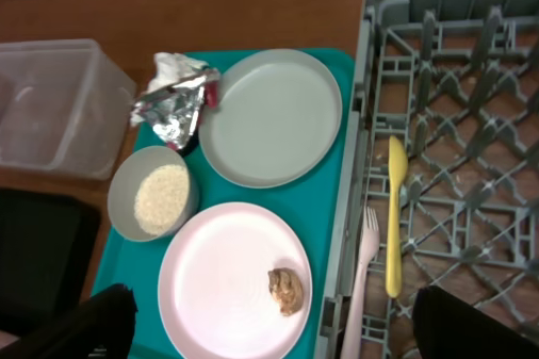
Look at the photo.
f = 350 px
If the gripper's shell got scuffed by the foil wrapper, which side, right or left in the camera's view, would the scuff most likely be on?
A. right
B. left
B.

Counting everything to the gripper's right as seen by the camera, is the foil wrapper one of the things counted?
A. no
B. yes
A.

